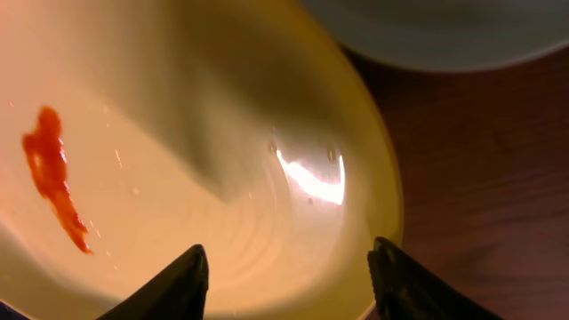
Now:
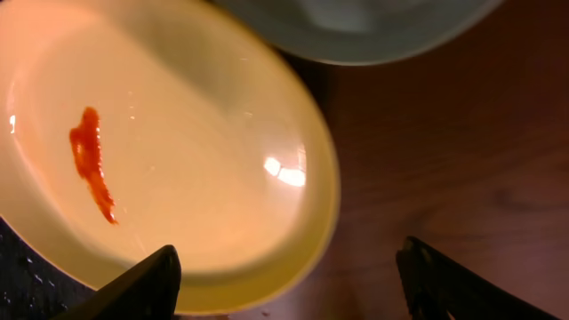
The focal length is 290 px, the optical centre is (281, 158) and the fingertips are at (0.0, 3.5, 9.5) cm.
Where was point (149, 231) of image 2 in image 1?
[133, 264]
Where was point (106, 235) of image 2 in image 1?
[78, 266]
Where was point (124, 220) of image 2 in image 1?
[99, 250]
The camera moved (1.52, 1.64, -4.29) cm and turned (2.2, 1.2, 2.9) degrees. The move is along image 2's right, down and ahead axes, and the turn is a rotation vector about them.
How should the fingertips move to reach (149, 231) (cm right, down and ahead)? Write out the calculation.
In image 1: (133, 264)
Lens distortion: small
Corrected for the turn = (133, 264) rotated by (-2.2, -1.2, -2.9) degrees = (129, 286)
Disparity in y = 286 − 231 = 55 px
Pixels from centre = 286 − 158 = 128 px
Depth = (focal length × move down − pixels from centre × move ahead) / disparity = (290 × 1.64 − 128 × (-4.29)) / 55 = (475.6 − (-549.12)) / 55 = 1024.72 / 55 = 18.6 cm
Right of the camera = (x − centre x) × depth / focal length = (149 − 281) × 18.6 / 290 = -8.5 cm
Down from the camera = (y − centre y) × depth / focal length = (231 − 158) × 18.6 / 290 = 4.7 cm
Offset = (right, down, depth) − fingertips = (-8.5, 4.7, 18.6) − (0.0, 3.5, 9.5) = (-8.5, 1.2, 9.1) cm
Would the fingertips close on that exact spot? no
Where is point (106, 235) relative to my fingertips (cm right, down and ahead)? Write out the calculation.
In image 1: (78, 266)
Lens distortion: small
Corrected for the turn = (78, 266) rotated by (-2.2, -1.2, -2.9) degrees = (72, 291)
Disparity in y = 291 − 235 = 56 px
Pixels from centre = 291 − 158 = 133 px
Depth = (focal length × move down − pixels from centre × move ahead) / disparity = (290 × 1.64 − 133 × (-4.29)) / 56 = (475.6 − (-570.57)) / 56 = 1046.17 / 56 = 18.7 cm
Right of the camera ≈ -11.4 cm
Down from the camera ≈ 5.0 cm
Offset = (right, down, depth) − fingertips = (-11.4, 5.0, 18.7) − (0.0, 3.5, 9.5) = (-11.4, 1.5, 9.2) cm
Would the fingertips close on that exact spot? no
